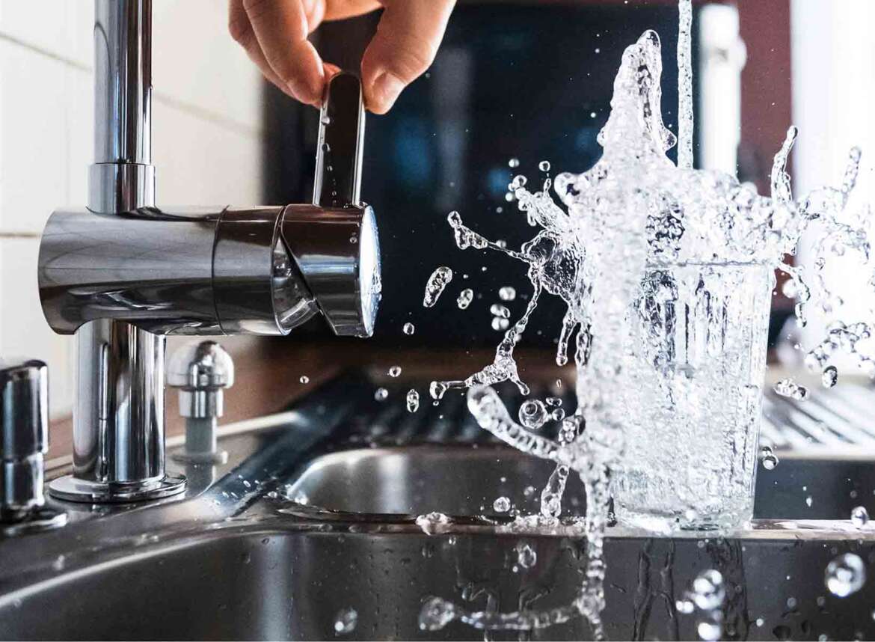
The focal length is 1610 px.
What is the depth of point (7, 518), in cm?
61.2
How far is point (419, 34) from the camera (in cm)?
77.3
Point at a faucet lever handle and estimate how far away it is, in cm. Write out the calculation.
Location: (339, 144)
Edges: (334, 206), (346, 72)
Apparent size = √((346 - 334)² + (206 - 72)²) = 135 px
Physical size ≈ 5.7 cm
Distance = focal length · physical size / apparent size = 1610 · 5.7 / 135 = 68.0 cm
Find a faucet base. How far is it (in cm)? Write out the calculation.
Location: (114, 491)
Edges: (49, 492), (184, 488)
Apparent size = √((184 - 49)² + (492 - 488)²) = 135 px
Physical size ≈ 5.4 cm
Distance = focal length · physical size / apparent size = 1610 · 5.4 / 135 = 64.4 cm
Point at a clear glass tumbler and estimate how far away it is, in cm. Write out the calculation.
Location: (692, 396)
Edges: (674, 528), (710, 266)
Apparent size = √((710 - 674)² + (528 - 266)²) = 264 px
Physical size ≈ 10.9 cm
Distance = focal length · physical size / apparent size = 1610 · 10.9 / 264 = 66.5 cm
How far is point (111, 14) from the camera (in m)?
0.643
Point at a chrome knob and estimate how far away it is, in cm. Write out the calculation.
Location: (201, 396)
Edges: (200, 342), (202, 462)
Apparent size = √((202 - 200)² + (462 - 342)²) = 120 px
Physical size ≈ 5.8 cm
Distance = focal length · physical size / apparent size = 1610 · 5.8 / 120 = 77.8 cm
